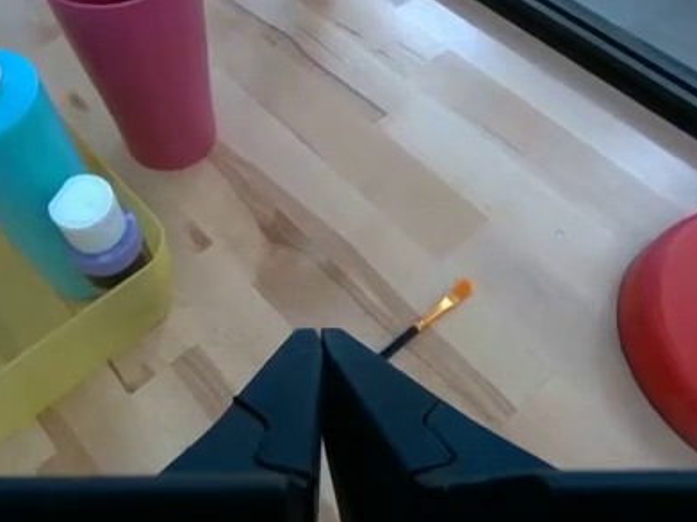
**How much is the width of the small bottle near column 97, row 227? In centimeters, please. Roughly is fine.**
3 cm.

**Could you tell me how far apart the thin brush near column 462, row 291 and the magenta cup near column 138, row 38 really are? In centimeters, please. Roughly is fine.**
21 cm.

